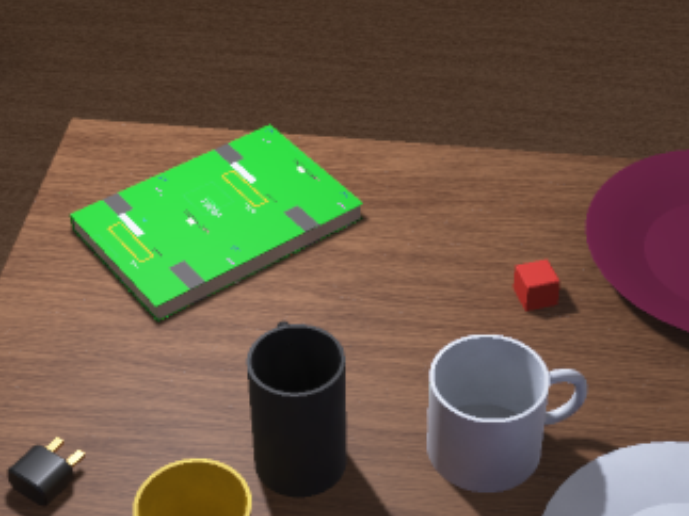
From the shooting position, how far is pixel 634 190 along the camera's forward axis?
132.2cm

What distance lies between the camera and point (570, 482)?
3.517 ft

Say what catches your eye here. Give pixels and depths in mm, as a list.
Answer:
- mug (491,393): 1137 mm
- plug (43,472): 1074 mm

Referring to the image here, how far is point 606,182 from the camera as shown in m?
1.319

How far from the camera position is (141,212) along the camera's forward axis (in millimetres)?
1301

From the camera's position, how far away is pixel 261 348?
1055 millimetres
